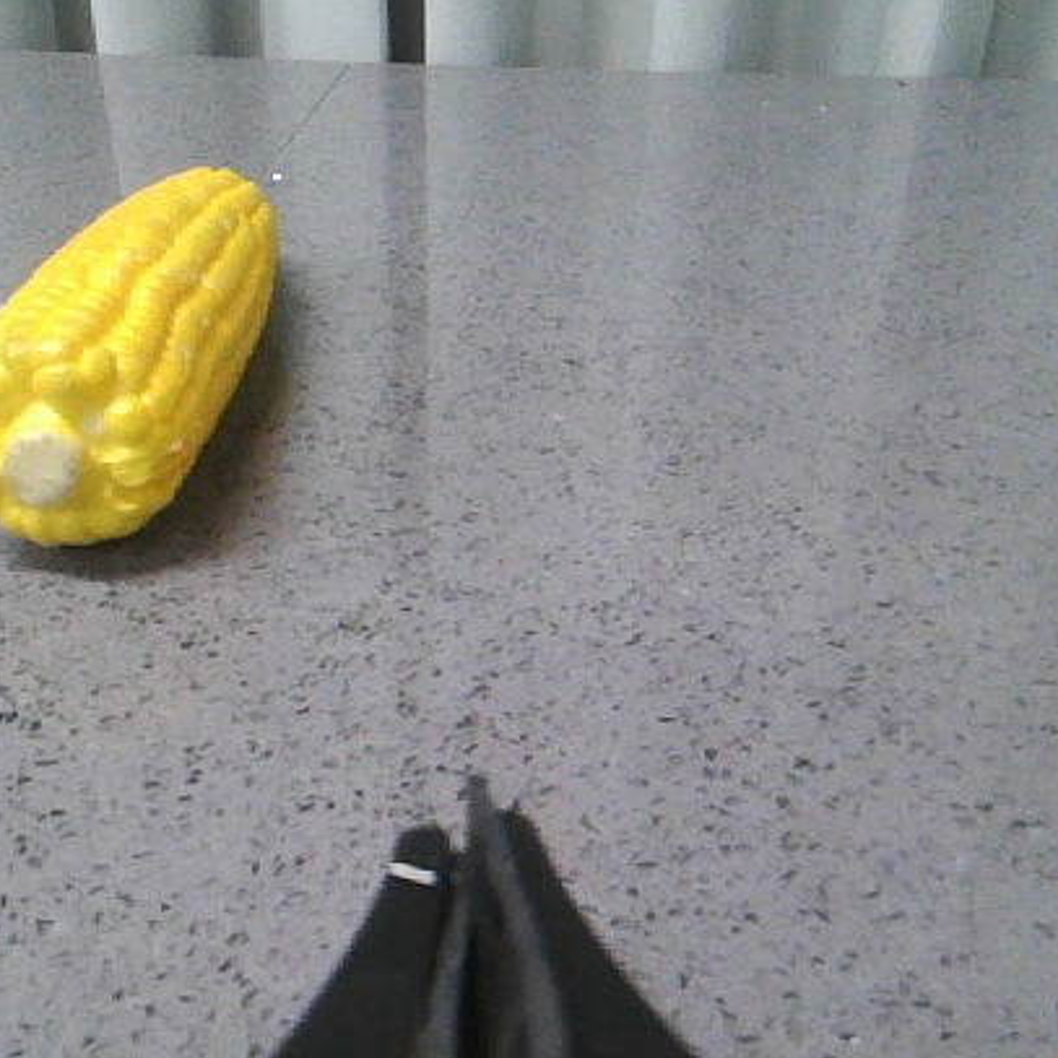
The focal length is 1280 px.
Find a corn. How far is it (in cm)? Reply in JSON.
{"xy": [115, 354], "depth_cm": 24.2}
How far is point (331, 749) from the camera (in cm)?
21.5
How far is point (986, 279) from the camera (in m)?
0.40
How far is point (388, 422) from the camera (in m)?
0.32
